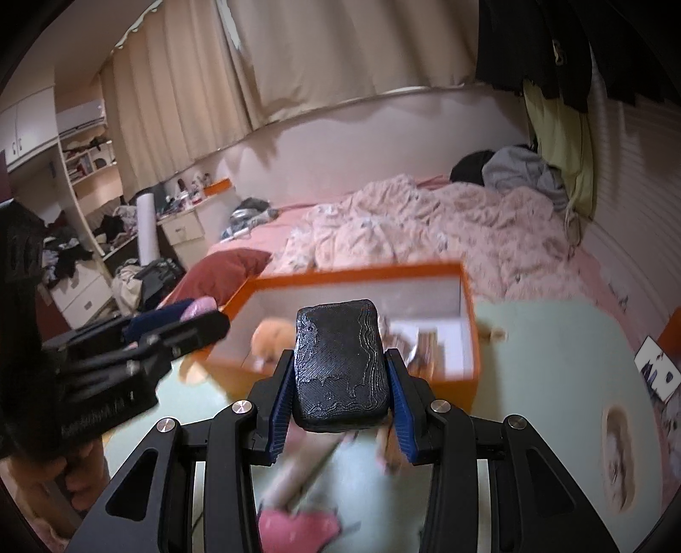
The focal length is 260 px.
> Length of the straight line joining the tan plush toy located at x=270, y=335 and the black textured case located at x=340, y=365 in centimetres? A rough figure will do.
About 18 centimeters
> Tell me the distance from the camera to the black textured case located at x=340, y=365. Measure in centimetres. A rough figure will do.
About 10 centimeters
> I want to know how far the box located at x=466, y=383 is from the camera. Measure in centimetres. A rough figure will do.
About 13 centimeters
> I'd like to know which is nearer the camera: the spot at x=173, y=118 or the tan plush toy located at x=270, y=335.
The tan plush toy located at x=270, y=335
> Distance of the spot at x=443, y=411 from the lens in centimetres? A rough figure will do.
About 7 centimeters
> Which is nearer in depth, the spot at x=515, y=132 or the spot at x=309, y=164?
The spot at x=515, y=132
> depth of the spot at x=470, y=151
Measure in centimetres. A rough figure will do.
About 113 centimeters
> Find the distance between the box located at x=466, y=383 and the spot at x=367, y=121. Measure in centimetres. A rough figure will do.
About 142 centimeters
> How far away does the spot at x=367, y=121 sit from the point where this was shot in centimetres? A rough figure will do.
About 119 centimeters
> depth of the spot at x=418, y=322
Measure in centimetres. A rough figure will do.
About 26 centimeters
